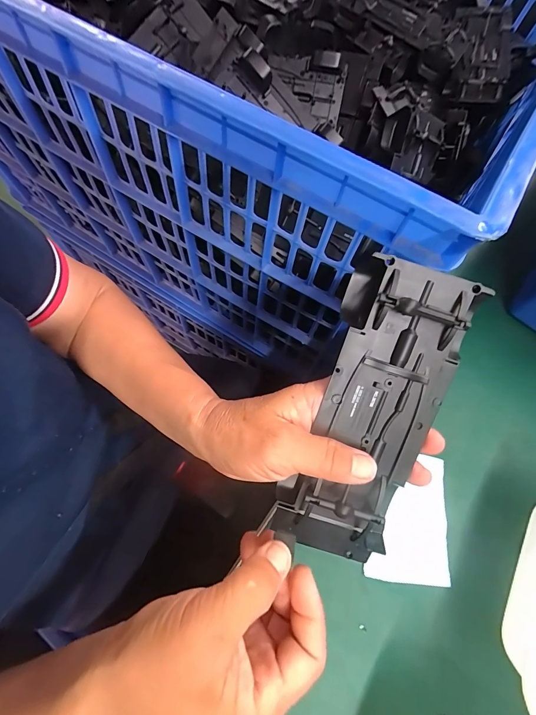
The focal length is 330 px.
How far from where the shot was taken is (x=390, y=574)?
0.271m

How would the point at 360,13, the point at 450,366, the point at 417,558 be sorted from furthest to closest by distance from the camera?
the point at 360,13 → the point at 417,558 → the point at 450,366

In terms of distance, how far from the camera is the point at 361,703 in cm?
24.5

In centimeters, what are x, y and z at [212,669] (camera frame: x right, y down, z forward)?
(-2.5, 14.1, 15.0)

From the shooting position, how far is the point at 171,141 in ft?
1.065

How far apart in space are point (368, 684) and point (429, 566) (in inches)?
3.78

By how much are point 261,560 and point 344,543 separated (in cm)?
7.4

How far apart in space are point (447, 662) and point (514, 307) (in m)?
0.322

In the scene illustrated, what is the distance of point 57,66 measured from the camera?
32.8cm

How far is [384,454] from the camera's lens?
0.209 m

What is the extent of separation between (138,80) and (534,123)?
1.149ft

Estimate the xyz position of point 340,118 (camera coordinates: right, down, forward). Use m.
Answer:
(0.090, -0.296, 0.412)

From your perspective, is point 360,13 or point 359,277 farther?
point 360,13

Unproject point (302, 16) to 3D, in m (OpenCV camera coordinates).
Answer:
(0.044, -0.436, 0.427)

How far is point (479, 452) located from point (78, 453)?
1.208 ft

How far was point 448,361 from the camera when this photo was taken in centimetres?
19.6

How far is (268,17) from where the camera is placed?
404mm

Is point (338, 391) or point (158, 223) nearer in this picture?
point (338, 391)

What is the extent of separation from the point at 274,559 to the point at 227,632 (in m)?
0.042

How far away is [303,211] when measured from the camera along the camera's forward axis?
0.309 meters

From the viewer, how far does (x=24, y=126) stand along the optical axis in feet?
1.524

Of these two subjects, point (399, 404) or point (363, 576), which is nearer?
point (399, 404)

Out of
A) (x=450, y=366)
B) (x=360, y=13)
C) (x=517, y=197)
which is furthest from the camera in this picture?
(x=360, y=13)
